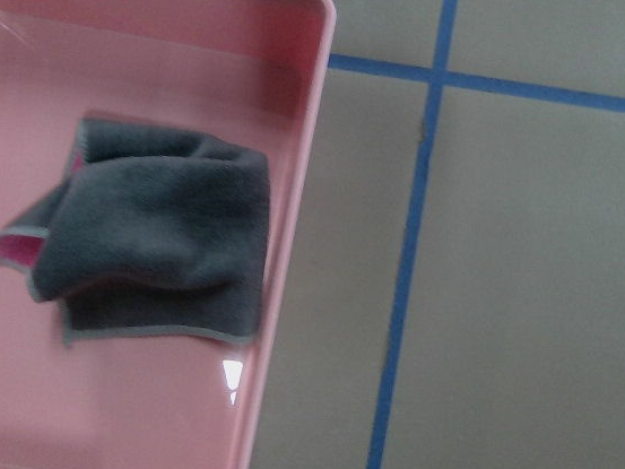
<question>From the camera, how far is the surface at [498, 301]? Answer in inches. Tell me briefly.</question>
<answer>I'd say 14.5 inches.</answer>
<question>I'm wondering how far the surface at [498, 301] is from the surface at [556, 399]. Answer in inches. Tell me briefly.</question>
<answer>approx 3.2 inches</answer>
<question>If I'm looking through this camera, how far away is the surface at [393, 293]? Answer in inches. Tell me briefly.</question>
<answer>I'd say 14.4 inches.</answer>
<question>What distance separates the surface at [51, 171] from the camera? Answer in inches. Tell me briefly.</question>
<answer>About 13.8 inches from the camera.</answer>
